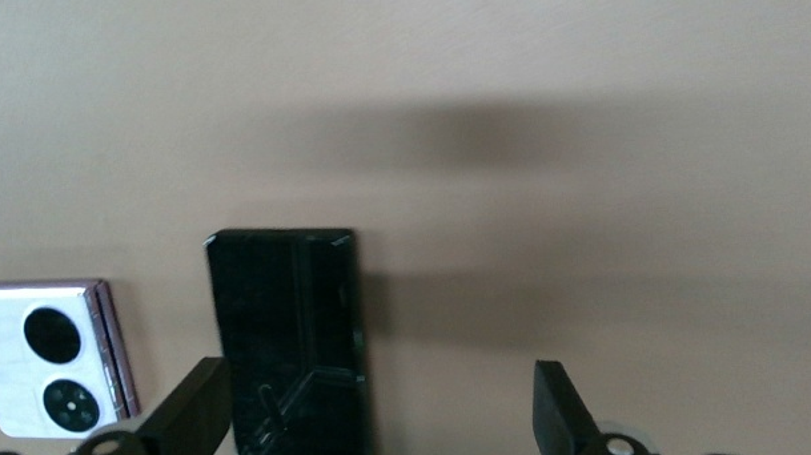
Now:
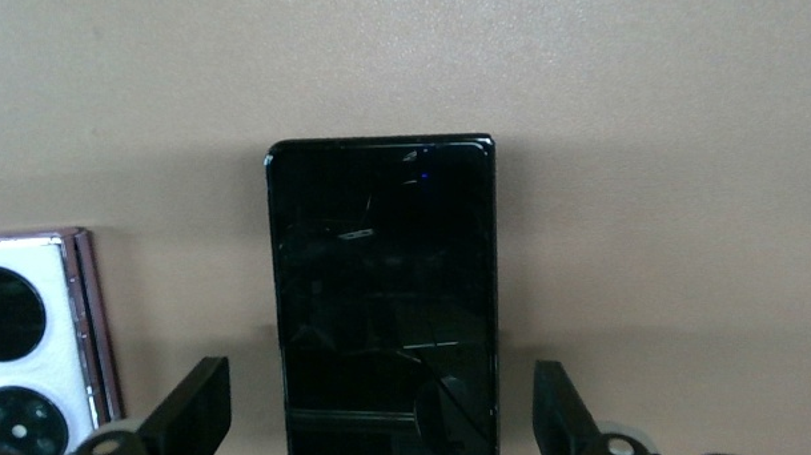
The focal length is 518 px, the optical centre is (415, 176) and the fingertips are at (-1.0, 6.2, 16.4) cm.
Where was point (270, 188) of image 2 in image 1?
[209, 264]
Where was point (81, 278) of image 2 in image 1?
[101, 314]
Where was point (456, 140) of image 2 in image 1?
[324, 234]
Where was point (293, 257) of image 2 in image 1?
[226, 308]
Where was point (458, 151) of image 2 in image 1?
[323, 245]
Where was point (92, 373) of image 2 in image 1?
[112, 373]
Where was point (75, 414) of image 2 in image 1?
[102, 398]
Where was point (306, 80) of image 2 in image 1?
[234, 189]
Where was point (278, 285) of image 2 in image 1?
[220, 326]
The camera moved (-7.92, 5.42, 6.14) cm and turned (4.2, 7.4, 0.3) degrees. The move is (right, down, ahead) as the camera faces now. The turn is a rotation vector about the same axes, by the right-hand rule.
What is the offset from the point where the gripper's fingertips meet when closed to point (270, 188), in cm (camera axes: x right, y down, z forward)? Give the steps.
In image 1: (209, 264)
Lens distortion: small
Corrected for the turn = (209, 264) rotated by (-4.2, -7.4, -0.3) degrees = (123, 312)
Parallax in x = 123 - 270 = -147 px
Pixels from centre = 123 - 415 = -292 px
Depth = (focal length * move right - pixels from centre * move ahead) / parallax = (518 * (-7.92) - (-292) * 6.14) / (-147) = (-4102.56 - (-1792.88)) / (-147) = -2309.68 / (-147) = 15.7 cm
Right of the camera = (x - centre x) * depth / focal length = (270 - 415) * 15.7 / 518 = -4.4 cm
Down from the camera = (y - centre y) * depth / focal length = (188 - 176) * 15.7 / 518 = 0.4 cm
Offset = (right, down, depth) - fingertips = (-4.4, 0.4, 15.7) - (-1.0, 6.2, 16.4) = (-3.4, -5.8, -0.7) cm
Between the fingers? no
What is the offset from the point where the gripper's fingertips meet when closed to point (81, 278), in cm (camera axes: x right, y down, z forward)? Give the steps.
In image 1: (101, 314)
Lens distortion: small
Corrected for the turn = (101, 314) rotated by (-4.2, -7.4, -0.3) degrees = (-7, 373)
Parallax in y = 373 - 278 = 95 px
Pixels from centre = 373 - 176 = 197 px
Depth = (focal length * move down - pixels from centre * move ahead) / parallax = (518 * 5.42 - 197 * 6.14) / 95 = (2807.56 - 1209.58) / 95 = 1597.98 / 95 = 16.8 cm
Right of the camera: about -11.0 cm
Down from the camera: about 3.4 cm
Offset = (right, down, depth) - fingertips = (-11.0, 3.4, 16.8) - (-1.0, 6.2, 16.4) = (-10.0, -2.8, 0.4) cm
Between the fingers? no
